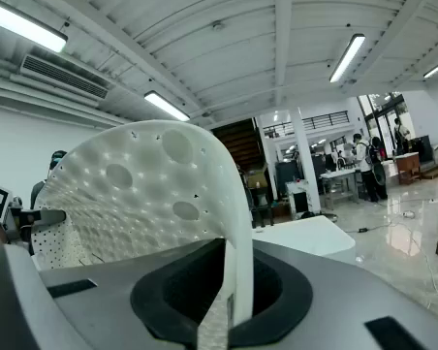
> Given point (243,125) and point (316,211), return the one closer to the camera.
Closer: point (316,211)
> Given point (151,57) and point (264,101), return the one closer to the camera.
Closer: point (151,57)
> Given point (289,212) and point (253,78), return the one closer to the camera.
Closer: point (253,78)
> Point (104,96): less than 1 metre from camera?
no
